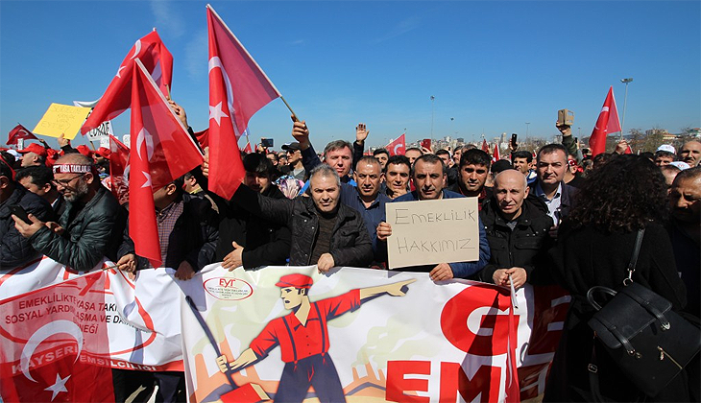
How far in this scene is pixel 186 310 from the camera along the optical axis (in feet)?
9.78

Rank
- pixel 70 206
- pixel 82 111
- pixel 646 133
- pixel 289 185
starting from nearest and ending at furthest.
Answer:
pixel 70 206, pixel 289 185, pixel 82 111, pixel 646 133

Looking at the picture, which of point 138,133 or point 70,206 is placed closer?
point 138,133

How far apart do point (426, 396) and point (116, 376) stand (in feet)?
9.11

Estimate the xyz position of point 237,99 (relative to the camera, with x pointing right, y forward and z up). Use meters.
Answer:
(-0.95, 2.96, 0.86)

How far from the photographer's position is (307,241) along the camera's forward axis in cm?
289

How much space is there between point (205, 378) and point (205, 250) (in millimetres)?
1059

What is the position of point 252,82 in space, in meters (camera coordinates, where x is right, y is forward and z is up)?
(-0.84, 3.01, 1.02)

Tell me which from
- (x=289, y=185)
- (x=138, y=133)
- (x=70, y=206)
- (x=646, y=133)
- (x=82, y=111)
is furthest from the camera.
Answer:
(x=646, y=133)

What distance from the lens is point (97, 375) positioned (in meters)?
3.05

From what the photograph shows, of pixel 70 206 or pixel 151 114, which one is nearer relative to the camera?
pixel 151 114

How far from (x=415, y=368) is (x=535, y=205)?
5.76 ft

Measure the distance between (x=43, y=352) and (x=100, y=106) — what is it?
1978mm

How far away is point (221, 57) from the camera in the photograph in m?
2.89

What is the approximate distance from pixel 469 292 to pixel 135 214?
8.54ft

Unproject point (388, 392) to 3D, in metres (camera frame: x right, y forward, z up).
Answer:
(0.31, 2.83, -1.55)

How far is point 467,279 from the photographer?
286cm

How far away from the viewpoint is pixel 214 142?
269cm

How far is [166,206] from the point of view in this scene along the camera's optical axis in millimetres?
3145

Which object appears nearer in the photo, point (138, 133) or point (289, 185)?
point (138, 133)

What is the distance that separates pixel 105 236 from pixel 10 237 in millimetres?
851

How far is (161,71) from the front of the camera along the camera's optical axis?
3.55 meters

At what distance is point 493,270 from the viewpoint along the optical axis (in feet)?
9.02
